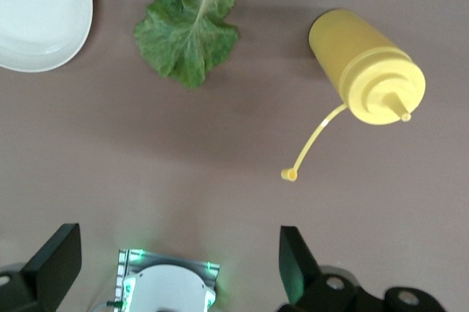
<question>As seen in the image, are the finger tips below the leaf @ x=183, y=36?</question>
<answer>yes</answer>
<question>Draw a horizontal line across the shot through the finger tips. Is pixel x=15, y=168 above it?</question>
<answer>yes</answer>
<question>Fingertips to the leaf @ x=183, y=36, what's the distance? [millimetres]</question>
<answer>~293 millimetres</answer>
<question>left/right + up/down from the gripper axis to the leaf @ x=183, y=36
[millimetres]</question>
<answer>14 millimetres left and 122 millimetres up</answer>
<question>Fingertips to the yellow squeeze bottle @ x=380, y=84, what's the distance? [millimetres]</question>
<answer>~200 millimetres</answer>
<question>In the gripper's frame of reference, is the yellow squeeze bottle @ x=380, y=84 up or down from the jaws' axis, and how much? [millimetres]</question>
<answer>69 millimetres up</answer>
